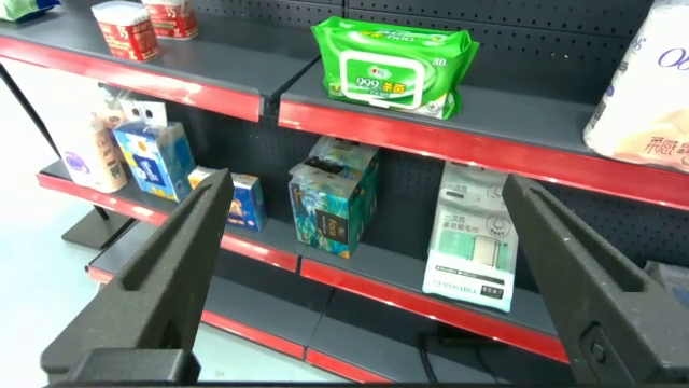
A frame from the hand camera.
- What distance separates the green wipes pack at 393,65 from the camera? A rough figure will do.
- 450 mm
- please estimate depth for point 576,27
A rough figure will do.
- 594 mm
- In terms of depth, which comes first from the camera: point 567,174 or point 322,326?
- point 567,174
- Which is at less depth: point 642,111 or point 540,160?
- point 642,111
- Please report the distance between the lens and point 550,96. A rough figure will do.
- 546 mm
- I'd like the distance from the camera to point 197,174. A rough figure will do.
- 774 mm
